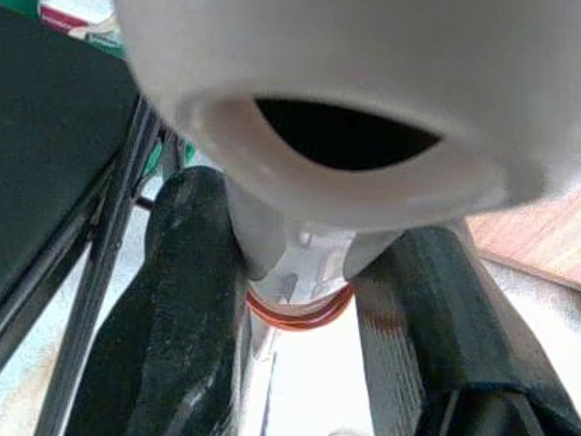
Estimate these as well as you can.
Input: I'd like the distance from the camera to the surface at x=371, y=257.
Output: The camera is 7.9 cm from the surface at x=371, y=257.
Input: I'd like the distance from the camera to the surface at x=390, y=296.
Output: The camera is 7.4 cm from the surface at x=390, y=296.
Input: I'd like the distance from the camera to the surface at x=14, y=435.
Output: The camera is 66.5 cm from the surface at x=14, y=435.
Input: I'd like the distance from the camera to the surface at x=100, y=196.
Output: The camera is 41.3 cm from the surface at x=100, y=196.
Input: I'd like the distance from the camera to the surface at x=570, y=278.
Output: The camera is 91.0 cm from the surface at x=570, y=278.
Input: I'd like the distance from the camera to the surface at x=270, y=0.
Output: The camera is 4.7 cm from the surface at x=270, y=0.
